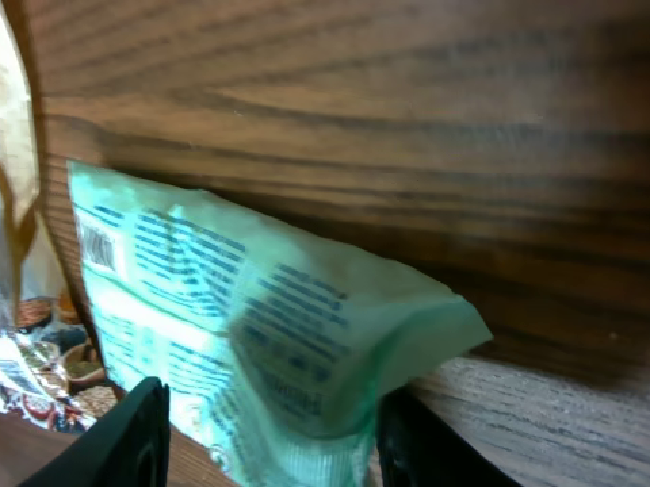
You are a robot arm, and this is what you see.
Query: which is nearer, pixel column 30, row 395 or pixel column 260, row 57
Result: pixel column 260, row 57
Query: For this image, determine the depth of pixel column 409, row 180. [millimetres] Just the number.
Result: 96
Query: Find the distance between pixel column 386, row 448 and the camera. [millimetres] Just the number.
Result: 87
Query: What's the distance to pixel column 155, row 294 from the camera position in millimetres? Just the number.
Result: 102
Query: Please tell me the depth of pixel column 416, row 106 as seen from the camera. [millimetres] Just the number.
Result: 90
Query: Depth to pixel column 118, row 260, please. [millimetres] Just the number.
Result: 106
